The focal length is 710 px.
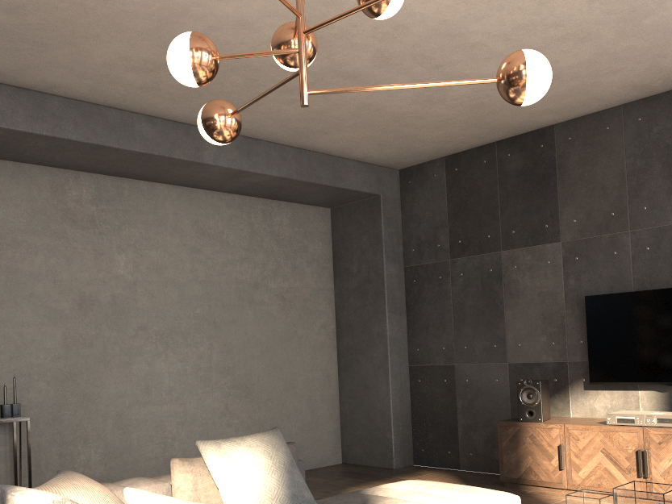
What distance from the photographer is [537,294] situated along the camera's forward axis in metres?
6.28

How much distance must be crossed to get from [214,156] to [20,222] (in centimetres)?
159

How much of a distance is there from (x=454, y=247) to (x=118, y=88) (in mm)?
3464

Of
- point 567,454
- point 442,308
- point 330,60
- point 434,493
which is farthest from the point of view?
point 442,308

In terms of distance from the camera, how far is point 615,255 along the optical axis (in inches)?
229

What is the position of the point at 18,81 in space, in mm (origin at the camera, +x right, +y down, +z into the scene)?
(-2099, -1117, 4795)

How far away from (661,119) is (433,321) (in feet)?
8.76

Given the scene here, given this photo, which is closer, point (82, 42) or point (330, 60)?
point (82, 42)

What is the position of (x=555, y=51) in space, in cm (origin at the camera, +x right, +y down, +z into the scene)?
(141, -128, 480)

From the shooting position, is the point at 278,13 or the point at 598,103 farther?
the point at 598,103

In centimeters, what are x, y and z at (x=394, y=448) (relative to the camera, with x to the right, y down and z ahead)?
(59, 196, 695)

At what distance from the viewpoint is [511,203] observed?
6.55 metres

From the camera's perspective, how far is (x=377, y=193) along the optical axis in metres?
7.27

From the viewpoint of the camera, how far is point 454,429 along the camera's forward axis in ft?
22.3

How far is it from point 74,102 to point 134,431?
267cm

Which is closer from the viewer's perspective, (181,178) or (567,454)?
(567,454)

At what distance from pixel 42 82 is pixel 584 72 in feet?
12.2

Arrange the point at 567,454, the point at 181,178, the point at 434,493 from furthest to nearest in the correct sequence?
the point at 181,178
the point at 567,454
the point at 434,493

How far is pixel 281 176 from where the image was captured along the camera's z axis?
21.0 feet

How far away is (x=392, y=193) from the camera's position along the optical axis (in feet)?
24.4

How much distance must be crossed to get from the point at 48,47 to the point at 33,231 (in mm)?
1710

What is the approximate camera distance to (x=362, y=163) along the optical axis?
7.17 metres

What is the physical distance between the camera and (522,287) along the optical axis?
639 centimetres
